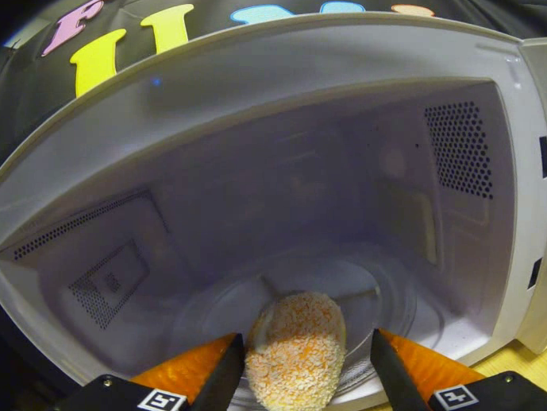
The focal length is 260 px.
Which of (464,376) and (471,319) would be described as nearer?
(464,376)

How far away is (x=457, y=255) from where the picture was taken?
0.454 ft

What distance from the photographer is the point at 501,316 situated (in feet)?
0.31

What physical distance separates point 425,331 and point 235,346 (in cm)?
13.7

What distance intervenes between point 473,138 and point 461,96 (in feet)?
0.09

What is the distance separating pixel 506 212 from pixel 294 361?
13.9 cm

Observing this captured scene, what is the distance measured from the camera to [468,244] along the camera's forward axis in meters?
0.12

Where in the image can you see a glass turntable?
[382,306]

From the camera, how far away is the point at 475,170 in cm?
10.4

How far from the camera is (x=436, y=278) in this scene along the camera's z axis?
0.17 metres

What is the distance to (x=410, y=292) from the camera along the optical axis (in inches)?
7.37

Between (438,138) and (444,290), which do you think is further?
(444,290)

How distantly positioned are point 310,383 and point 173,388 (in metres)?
0.07

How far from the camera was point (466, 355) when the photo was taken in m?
0.10

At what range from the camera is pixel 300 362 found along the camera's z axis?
106 millimetres

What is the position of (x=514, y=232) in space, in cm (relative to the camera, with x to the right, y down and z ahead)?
(11.7, 1.1, 8.2)

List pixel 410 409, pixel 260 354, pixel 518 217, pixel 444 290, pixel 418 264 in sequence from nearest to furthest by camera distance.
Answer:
1. pixel 410 409
2. pixel 518 217
3. pixel 260 354
4. pixel 444 290
5. pixel 418 264

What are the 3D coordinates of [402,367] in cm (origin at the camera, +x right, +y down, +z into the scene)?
(5.5, 8.0, 8.0)
